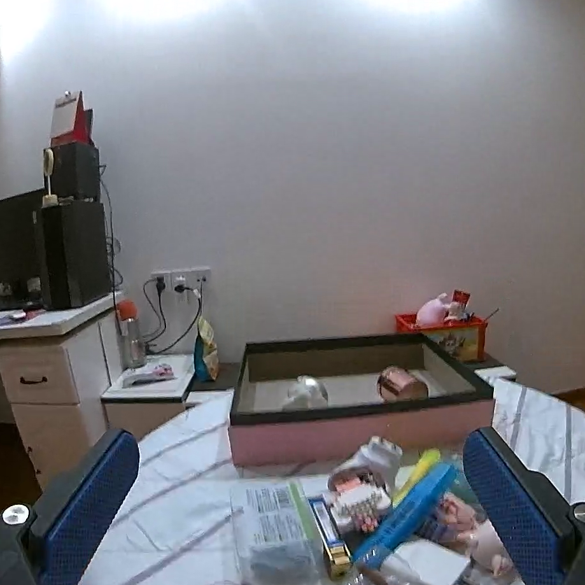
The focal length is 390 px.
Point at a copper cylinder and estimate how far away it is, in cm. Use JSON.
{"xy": [401, 385], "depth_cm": 44.1}
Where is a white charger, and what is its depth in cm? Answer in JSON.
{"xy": [425, 566], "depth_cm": 20.5}
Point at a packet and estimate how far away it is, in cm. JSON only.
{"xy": [272, 531], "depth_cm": 23.9}
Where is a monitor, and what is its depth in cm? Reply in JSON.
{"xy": [2, 254], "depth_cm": 125.8}
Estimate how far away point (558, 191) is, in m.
1.506
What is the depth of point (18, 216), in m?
1.236
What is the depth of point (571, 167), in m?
1.483
